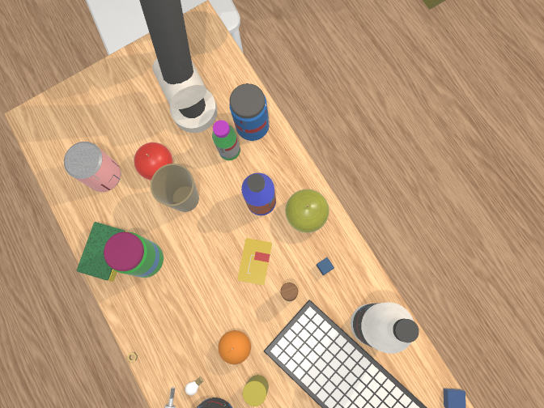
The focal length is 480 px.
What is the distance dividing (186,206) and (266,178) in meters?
0.170

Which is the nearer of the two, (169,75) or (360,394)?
(169,75)

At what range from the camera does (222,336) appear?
89.6cm

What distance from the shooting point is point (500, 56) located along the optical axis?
1.983m

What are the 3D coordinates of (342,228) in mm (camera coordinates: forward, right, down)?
(963, 139, 49)

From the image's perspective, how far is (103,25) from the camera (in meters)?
1.570

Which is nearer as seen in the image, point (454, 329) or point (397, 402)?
point (397, 402)

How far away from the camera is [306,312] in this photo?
91.4 cm

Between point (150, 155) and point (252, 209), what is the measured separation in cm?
22.7

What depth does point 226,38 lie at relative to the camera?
1064mm

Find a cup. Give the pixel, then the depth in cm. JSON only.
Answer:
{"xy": [175, 188], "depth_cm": 98.0}

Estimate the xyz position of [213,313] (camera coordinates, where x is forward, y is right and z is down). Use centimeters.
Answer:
(93.7, -11.4, 21.3)

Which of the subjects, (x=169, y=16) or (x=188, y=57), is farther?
(x=188, y=57)

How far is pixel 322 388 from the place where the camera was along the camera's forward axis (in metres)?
0.887

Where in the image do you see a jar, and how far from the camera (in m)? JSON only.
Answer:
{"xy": [249, 112], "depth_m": 0.884}

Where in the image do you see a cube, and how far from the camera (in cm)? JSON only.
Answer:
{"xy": [325, 266], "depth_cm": 92.4}

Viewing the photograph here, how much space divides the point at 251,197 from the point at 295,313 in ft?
0.813

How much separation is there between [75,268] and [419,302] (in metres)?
1.315

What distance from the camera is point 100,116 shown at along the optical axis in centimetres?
103.6

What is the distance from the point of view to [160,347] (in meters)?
0.927
